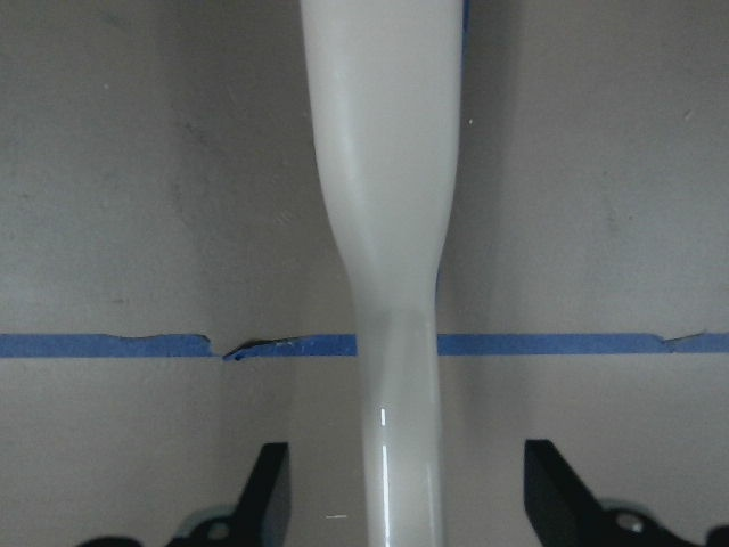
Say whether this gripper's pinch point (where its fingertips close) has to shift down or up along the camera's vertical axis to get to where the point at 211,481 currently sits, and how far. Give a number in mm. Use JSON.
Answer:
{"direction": "down", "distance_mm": 33}

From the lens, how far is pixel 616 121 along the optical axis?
19.3 cm

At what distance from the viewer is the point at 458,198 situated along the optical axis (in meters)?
0.196

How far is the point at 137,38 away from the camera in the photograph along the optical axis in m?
0.166

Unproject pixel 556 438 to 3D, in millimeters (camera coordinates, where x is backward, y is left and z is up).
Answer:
(-243, -86, -78)

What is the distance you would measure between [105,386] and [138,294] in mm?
43

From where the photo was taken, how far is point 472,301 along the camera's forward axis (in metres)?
0.213

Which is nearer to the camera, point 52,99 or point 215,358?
point 52,99

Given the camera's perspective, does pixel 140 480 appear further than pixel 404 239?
Yes

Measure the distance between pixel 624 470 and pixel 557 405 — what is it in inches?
2.26

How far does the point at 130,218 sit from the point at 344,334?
90 millimetres

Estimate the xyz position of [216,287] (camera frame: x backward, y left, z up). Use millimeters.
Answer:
(-199, 58, -7)

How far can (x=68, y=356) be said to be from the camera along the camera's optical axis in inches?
7.93

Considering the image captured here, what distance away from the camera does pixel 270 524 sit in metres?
0.119

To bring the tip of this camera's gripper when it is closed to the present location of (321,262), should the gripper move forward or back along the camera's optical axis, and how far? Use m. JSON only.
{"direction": "forward", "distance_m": 0.040}

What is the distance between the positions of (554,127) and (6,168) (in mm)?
190

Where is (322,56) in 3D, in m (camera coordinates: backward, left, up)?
(-0.130, 0.012, 0.053)

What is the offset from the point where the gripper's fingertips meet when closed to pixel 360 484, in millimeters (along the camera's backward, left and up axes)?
(-81, 16, -38)

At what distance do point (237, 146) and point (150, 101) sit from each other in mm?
31

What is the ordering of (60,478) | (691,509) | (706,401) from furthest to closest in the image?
(691,509)
(706,401)
(60,478)

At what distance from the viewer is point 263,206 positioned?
19.0 centimetres

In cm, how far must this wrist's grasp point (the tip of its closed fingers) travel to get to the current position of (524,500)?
3.5

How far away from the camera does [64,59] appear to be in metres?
0.166

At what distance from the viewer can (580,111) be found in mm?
190

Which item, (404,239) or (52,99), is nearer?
(404,239)

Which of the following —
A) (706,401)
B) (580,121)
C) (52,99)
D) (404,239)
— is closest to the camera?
(404,239)

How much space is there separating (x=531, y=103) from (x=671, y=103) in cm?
5.4
